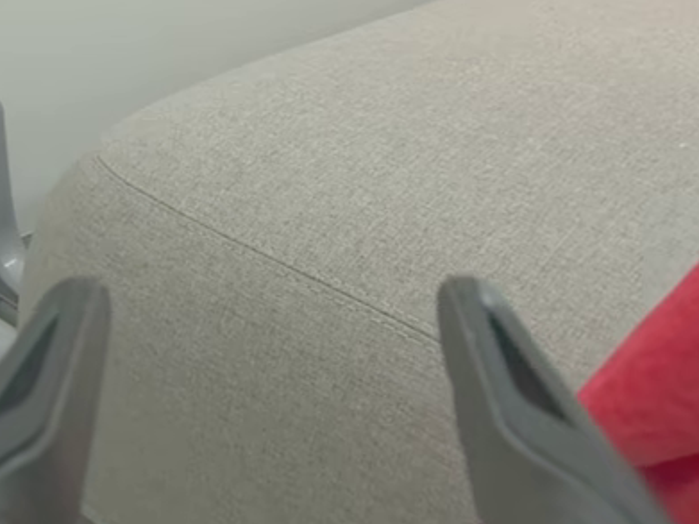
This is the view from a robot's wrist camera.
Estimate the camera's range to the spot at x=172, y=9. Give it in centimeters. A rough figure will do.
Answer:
Close to 90 cm.
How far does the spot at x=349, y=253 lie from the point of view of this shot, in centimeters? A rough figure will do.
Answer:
Approximately 41 cm.
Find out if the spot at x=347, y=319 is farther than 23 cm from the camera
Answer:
Yes.
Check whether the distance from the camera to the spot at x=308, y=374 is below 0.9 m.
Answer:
Yes.
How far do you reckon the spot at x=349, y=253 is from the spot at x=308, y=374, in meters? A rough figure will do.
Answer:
I get 0.06 m.
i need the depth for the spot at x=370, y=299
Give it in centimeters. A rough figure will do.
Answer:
Depth: 39 cm.
